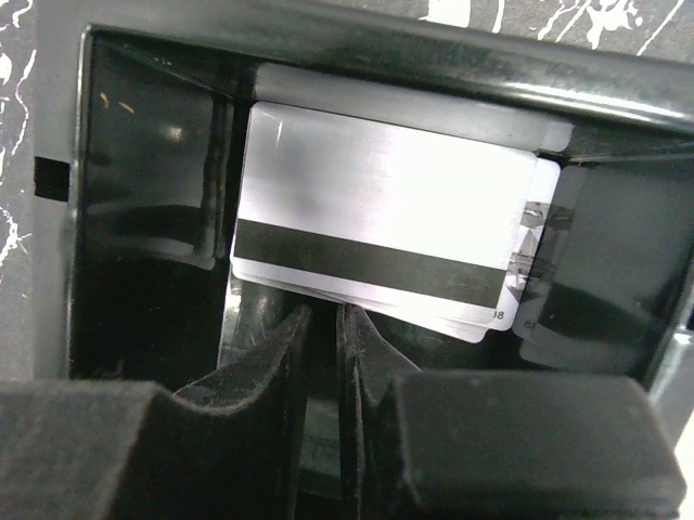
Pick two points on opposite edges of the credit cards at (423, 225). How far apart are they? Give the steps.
Physical size ~ 9.3 cm
Endpoints: (242, 175), (532, 256)
Size in the image = sqrt((532 - 242)**2 + (256 - 175)**2) = 301 px
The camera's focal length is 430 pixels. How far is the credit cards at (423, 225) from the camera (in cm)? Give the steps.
Depth = focal length * physical size / size in the image = 430 * 9.3 / 301 = 13.3 cm
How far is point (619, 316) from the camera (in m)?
0.085
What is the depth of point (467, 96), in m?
0.069
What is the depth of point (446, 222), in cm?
13.0
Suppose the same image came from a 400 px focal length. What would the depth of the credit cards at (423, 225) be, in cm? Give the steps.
Depth = focal length * physical size / size in the image = 400 * 9.3 / 301 = 12.4 cm
